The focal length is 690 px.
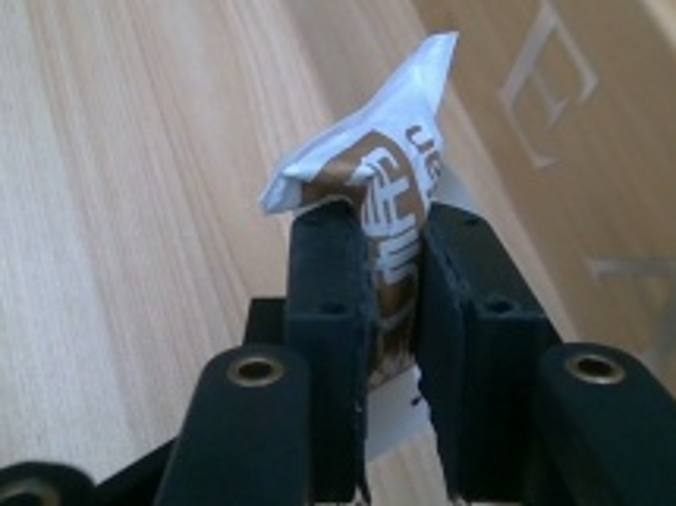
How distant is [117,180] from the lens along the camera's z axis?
17.5 centimetres

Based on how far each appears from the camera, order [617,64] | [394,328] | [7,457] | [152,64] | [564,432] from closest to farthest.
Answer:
[564,432] < [394,328] < [617,64] < [7,457] < [152,64]

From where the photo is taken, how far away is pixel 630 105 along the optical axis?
12.5cm

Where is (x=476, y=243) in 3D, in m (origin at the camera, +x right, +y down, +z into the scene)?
(0.018, -0.001, 0.091)

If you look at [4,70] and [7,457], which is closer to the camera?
[7,457]

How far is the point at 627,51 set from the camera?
12.1cm

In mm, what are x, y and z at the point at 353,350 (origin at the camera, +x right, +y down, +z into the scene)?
(2, 10, 74)

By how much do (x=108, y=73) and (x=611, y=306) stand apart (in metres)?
0.143

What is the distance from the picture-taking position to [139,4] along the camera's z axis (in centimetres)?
19.6

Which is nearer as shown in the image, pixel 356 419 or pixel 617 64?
pixel 356 419

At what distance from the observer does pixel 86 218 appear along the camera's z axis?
17.0 cm

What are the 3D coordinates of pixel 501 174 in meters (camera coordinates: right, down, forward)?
(0.043, -0.021, 0.181)

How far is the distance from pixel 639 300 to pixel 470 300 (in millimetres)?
77

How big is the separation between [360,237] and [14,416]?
0.342 feet

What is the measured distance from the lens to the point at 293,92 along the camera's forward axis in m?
0.189

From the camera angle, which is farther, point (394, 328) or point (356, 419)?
point (394, 328)

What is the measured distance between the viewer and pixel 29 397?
0.153 m

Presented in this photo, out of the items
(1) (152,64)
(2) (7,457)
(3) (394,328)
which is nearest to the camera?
(3) (394,328)

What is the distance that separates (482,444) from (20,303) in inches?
4.84

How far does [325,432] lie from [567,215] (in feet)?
0.336

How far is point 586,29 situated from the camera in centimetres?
13.0

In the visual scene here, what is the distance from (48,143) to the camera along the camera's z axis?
0.581 ft

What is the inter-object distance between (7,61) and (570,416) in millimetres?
180
